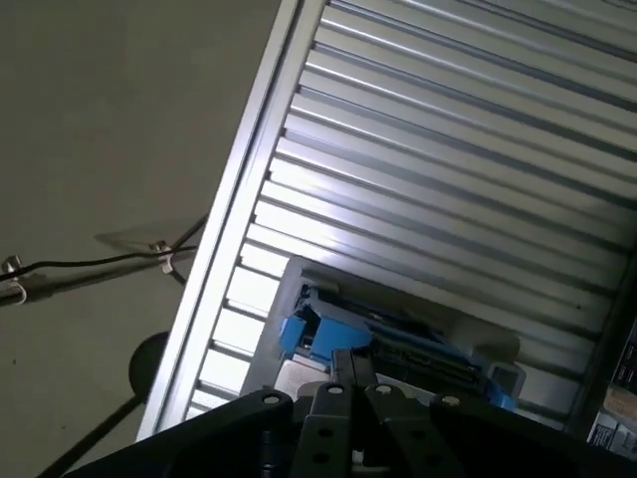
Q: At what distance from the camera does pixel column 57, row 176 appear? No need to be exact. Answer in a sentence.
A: Measured from the camera, pixel column 57, row 176 is 47in away.
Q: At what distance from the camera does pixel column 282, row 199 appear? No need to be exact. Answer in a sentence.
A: Measured from the camera, pixel column 282, row 199 is 14in away.
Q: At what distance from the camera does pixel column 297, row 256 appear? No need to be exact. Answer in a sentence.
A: Measured from the camera, pixel column 297, row 256 is 14in away.
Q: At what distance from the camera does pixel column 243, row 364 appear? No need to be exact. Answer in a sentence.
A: Measured from the camera, pixel column 243, row 364 is 14in away.
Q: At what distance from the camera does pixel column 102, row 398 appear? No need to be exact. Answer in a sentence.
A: Measured from the camera, pixel column 102, row 398 is 47in away.
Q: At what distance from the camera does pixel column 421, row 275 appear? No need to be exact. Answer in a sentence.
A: Measured from the camera, pixel column 421, row 275 is 14in away.
